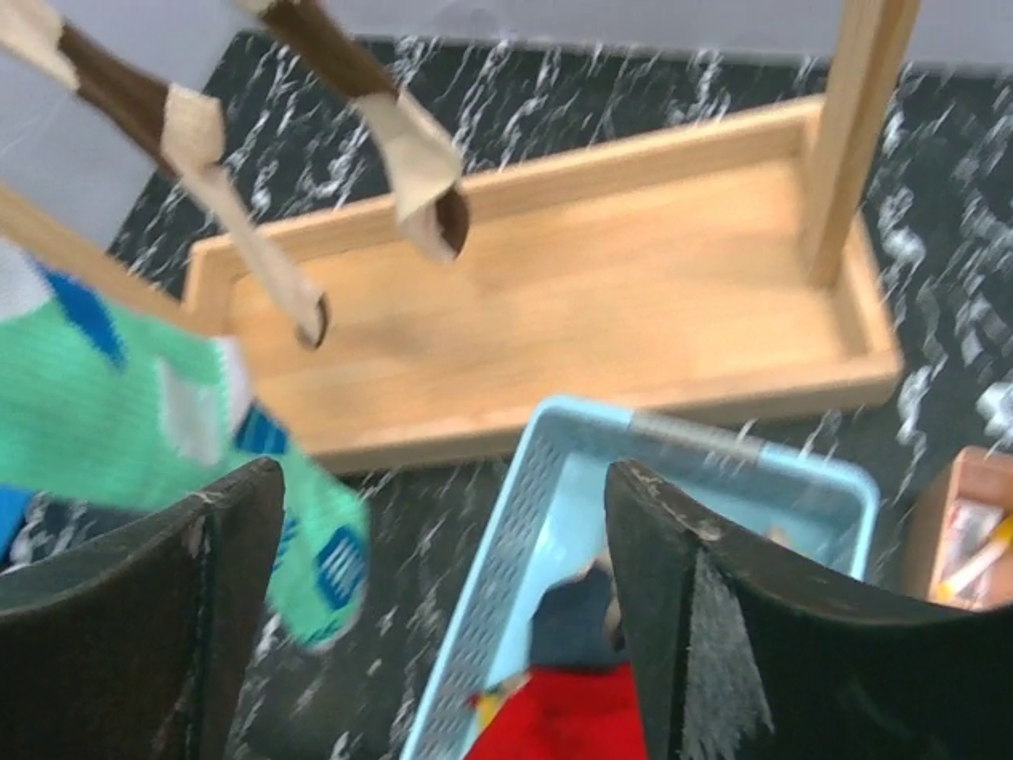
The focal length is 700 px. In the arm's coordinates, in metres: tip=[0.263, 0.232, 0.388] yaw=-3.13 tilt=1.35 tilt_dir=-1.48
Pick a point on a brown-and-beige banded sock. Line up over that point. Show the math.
Brown-and-beige banded sock: at (167, 116)
Going straight down, the gripper lands at: (635, 652)
Error right in the image ≈ -0.179 m
Error up in the image ≈ 0.237 m
Image right, in the arm's axes = (cos(yaw), sin(yaw)) = (cos(-3.13), sin(-3.13)) = (-1.000, -0.012)
Image up, in the arm's axes = (-sin(yaw), cos(yaw)) = (0.012, -1.000)
Move = error right · image right + error up · image up = -0.179 · (-1.000, -0.012) + 0.237 · (0.012, -1.000) = (0.182, -0.235) m
Target = tip + move = (0.263, 0.232) + (0.182, -0.235) = (0.445, -0.003) m
Length of the move = √(0.182² + (-0.235)²) = 0.297 m
Lined up before the move (within 0.02 m)? 0.297 ≥ 0.02, so no
